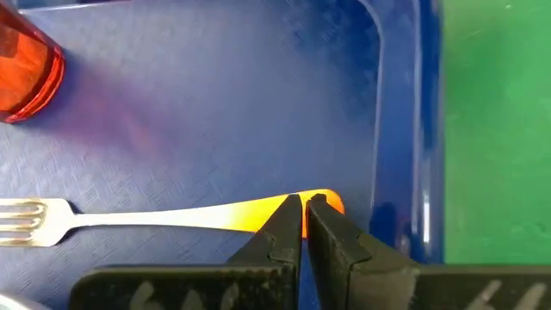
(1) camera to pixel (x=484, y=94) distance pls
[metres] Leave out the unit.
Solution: 0.124
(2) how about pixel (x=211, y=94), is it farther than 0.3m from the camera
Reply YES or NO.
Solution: NO
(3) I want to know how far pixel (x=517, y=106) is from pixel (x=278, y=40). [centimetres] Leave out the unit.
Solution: 11.8
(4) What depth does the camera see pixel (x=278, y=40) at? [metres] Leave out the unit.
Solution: 0.155
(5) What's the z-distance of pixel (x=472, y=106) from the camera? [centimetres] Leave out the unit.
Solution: 12.3
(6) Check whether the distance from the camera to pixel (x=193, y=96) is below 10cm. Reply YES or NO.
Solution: NO
